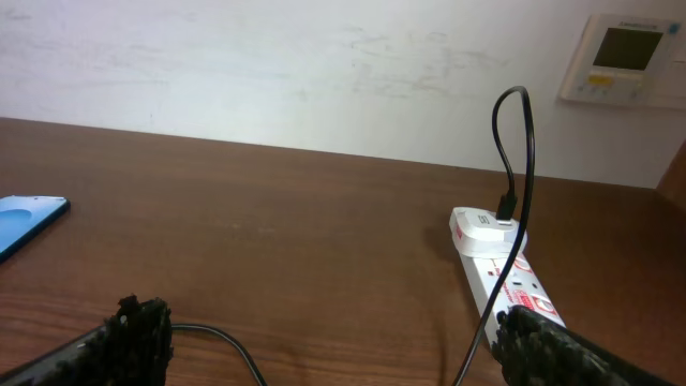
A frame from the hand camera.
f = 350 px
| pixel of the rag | No rag in this image. |
| point (28, 59) depth value | 575 millimeters. |
